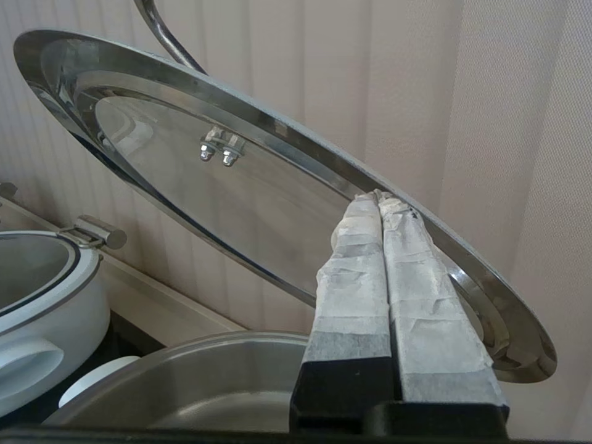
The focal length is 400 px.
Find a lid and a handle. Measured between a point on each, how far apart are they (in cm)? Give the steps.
Lid: at (10, 266), depth ≈ 62.0 cm
Handle: at (13, 365), depth ≈ 43.2 cm
Gap in the image plane ≈ 18.7 cm
Depth gap = 62.0 − 43.2 = 18.8 cm
Distance = √(gap in the image plane² + depth gap²) = √(18.7² + 18.8²) = 26.5 cm
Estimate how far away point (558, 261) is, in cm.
30.6
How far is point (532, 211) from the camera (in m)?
0.305
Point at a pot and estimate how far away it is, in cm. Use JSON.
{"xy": [211, 384], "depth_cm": 41.5}
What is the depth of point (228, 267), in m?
0.569
